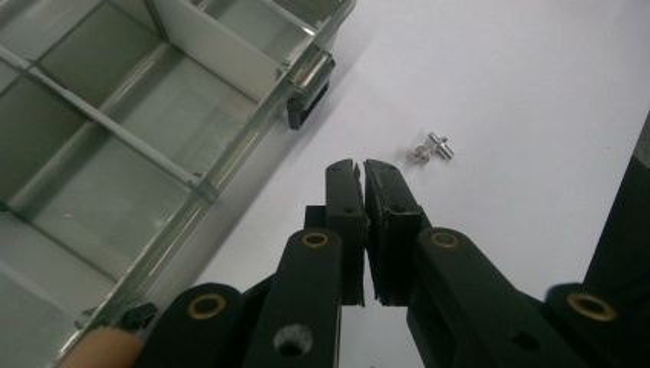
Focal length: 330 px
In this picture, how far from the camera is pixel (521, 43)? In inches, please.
About 7.6 inches
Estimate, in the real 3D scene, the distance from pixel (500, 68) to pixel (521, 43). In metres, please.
About 0.024 metres
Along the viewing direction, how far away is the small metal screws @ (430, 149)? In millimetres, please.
About 168 millimetres
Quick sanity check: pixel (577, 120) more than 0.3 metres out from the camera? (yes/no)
No
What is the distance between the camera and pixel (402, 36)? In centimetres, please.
About 18.0 centimetres
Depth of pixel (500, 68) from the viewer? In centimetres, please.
About 18.7 centimetres
